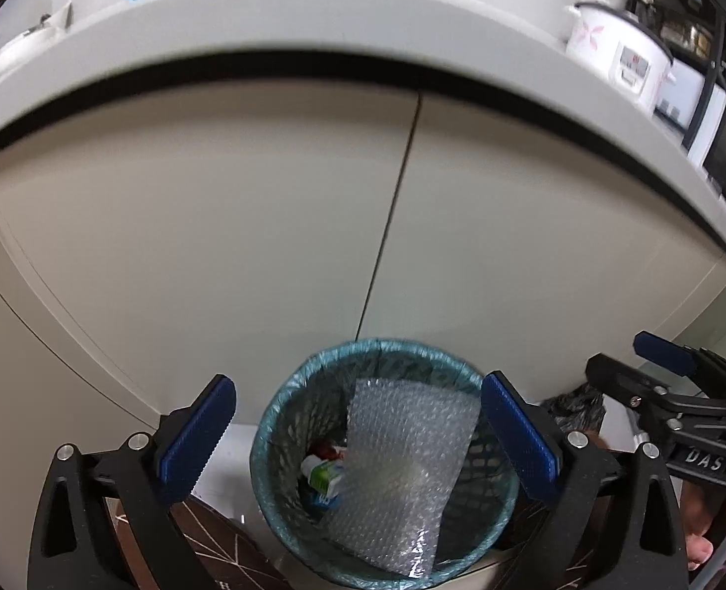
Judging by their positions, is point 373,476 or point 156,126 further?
point 373,476

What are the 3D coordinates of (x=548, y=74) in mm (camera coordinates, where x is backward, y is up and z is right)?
(-113, 123, 105)

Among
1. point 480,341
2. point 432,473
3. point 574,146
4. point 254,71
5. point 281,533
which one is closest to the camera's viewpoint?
point 254,71

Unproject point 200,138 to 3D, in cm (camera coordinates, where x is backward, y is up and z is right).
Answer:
(-14.8, 9.4, -9.7)

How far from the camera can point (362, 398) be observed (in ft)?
1.226

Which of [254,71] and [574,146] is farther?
[574,146]

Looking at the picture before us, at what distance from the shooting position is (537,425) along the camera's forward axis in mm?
73

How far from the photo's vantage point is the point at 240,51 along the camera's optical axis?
106 millimetres

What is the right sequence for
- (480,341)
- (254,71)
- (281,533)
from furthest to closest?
(480,341)
(281,533)
(254,71)

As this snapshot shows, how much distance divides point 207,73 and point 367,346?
0.987 feet

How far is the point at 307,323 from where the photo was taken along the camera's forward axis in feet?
1.028

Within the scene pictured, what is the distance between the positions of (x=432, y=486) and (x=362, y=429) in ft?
0.414

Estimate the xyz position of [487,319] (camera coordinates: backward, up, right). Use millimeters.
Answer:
(-338, -29, 146)

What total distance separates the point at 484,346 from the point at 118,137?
0.450m

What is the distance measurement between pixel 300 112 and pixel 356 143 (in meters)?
0.039

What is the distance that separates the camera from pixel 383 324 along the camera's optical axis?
0.328 m

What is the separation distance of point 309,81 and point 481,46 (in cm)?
9.3

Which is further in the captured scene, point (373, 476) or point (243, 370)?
point (243, 370)

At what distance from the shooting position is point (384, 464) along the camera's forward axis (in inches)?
11.64

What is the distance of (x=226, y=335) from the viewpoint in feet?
1.054

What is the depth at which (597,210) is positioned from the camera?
0.696 feet

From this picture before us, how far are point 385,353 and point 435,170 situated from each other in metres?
0.223

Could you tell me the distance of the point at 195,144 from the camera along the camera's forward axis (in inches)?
5.91
